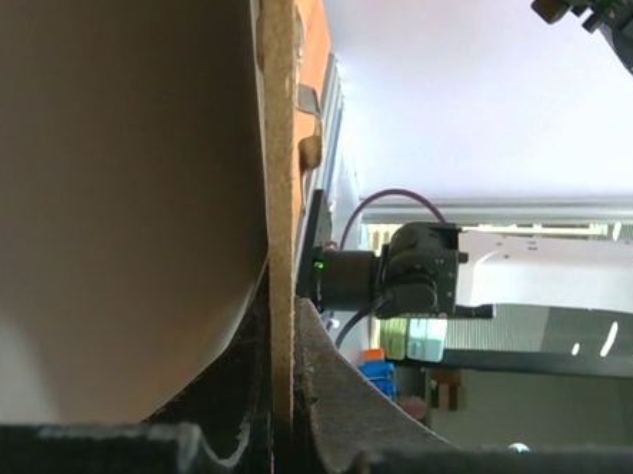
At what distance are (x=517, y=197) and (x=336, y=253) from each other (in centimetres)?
45.1

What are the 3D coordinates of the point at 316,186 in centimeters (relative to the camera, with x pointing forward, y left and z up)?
(68.4, 0.1, 5.6)

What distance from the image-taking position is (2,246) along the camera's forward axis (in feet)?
0.659

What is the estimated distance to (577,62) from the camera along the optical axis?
75.8cm

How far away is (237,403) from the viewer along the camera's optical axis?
0.272 ft

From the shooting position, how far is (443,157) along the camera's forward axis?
0.916 meters

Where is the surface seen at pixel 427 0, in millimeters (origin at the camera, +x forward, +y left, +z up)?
(714, -127, 273)

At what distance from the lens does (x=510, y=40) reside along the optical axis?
29.36 inches

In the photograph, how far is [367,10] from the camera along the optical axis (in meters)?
0.733

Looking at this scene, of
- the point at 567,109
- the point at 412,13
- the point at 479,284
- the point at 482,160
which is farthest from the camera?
the point at 482,160

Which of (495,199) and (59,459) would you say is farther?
(495,199)

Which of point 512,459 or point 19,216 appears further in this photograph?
point 19,216

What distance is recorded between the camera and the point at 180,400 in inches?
3.30

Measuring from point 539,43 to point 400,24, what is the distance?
0.545 ft

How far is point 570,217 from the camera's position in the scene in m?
0.940

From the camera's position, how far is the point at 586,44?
73.9 centimetres

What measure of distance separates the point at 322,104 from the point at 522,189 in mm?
401

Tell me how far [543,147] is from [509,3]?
243 mm

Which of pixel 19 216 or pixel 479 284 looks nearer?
pixel 19 216

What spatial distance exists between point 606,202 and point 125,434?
1.023m

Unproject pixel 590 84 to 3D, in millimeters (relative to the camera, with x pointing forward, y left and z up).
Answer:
(784, -343, 191)

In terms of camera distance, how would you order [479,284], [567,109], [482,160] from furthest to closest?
[482,160], [567,109], [479,284]

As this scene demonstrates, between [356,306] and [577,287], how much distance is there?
0.669ft
